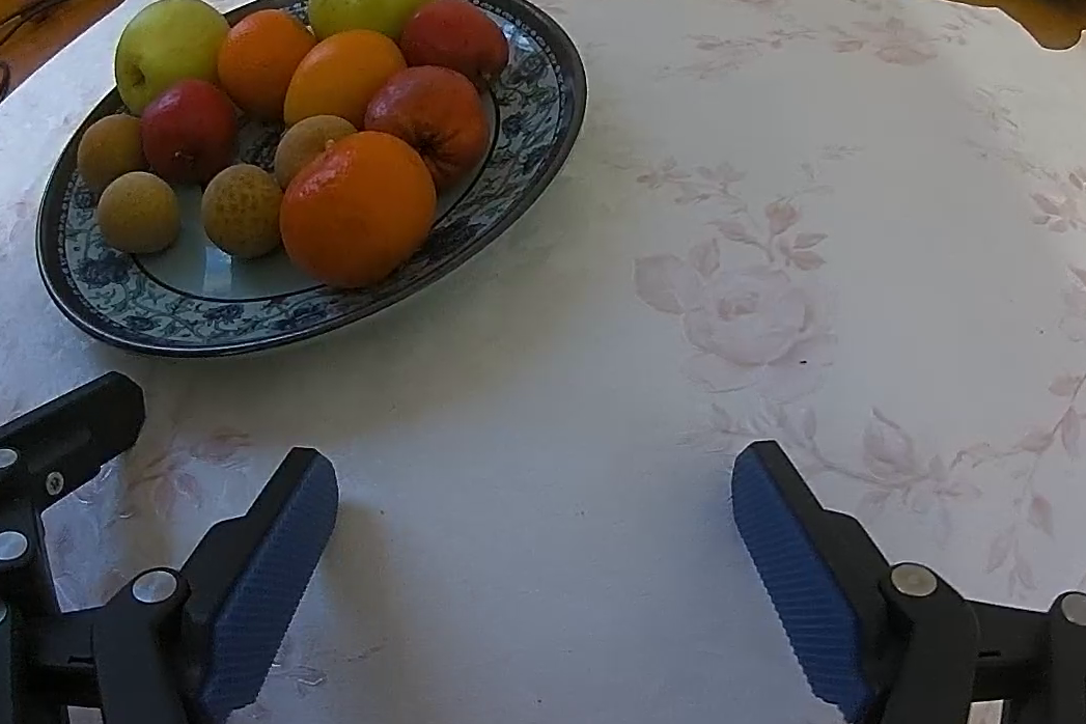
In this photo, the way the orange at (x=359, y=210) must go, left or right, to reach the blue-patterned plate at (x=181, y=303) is left.
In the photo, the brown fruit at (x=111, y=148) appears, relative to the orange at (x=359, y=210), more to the left.
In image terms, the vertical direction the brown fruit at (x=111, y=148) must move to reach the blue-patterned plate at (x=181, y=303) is down.
